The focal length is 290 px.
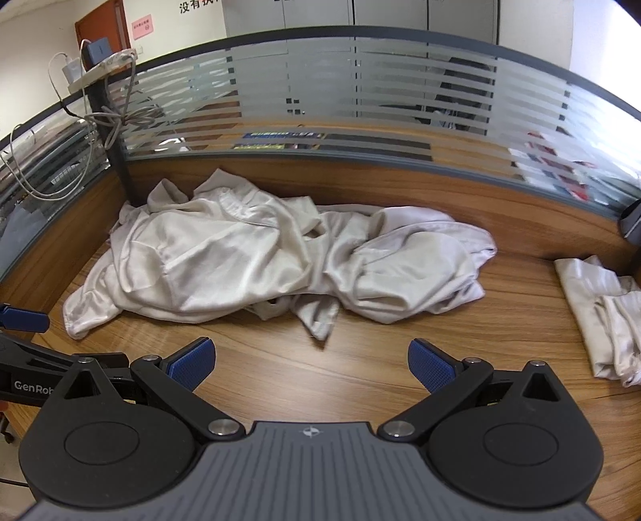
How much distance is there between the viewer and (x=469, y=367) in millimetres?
81

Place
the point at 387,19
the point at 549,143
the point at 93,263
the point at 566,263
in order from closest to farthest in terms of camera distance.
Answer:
the point at 549,143, the point at 566,263, the point at 93,263, the point at 387,19

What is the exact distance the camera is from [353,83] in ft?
1.231

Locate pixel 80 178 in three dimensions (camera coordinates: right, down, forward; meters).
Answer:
(-0.504, -0.196, 0.480)

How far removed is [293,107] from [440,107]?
230mm

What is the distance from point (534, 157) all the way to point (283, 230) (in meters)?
0.428

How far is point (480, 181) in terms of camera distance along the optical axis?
0.410m

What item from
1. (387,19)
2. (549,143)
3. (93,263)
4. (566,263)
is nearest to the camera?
(549,143)

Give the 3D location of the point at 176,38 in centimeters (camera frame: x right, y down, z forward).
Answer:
(-143.7, -243.1, 218.0)

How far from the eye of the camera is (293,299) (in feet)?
1.379

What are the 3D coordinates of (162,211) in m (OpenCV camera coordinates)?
(-0.289, -0.109, 0.513)

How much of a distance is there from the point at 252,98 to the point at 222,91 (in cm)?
5.6

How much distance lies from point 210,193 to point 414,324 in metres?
0.440

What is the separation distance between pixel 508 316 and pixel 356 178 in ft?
1.100

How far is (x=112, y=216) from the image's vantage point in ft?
1.940

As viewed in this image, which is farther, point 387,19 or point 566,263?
point 387,19

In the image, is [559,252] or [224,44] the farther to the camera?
[559,252]

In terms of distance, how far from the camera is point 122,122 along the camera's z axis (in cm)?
44.3

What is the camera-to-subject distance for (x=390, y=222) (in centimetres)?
44.6

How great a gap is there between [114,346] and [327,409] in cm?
34.4

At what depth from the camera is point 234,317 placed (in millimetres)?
422

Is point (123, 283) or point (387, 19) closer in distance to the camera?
point (123, 283)

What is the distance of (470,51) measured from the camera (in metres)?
0.282
